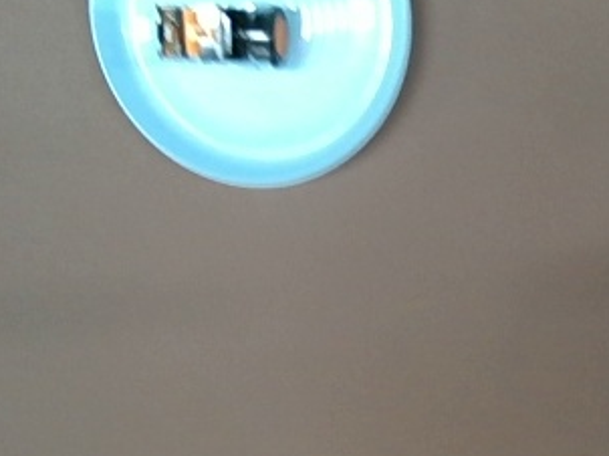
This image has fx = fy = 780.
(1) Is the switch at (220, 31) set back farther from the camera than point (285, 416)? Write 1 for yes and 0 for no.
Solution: 0
